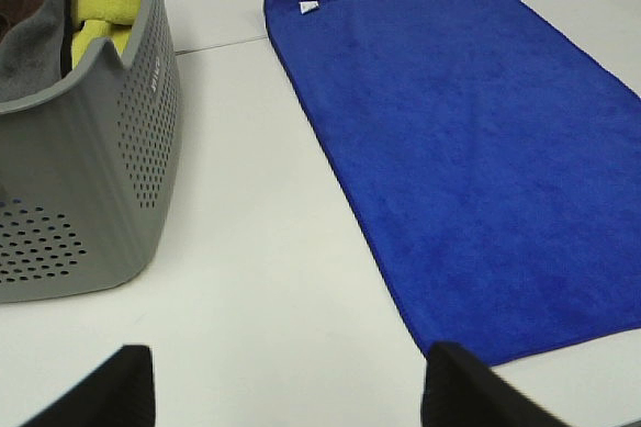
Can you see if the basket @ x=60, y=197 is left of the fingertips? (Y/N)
Y

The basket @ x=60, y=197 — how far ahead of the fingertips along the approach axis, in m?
about 0.250m

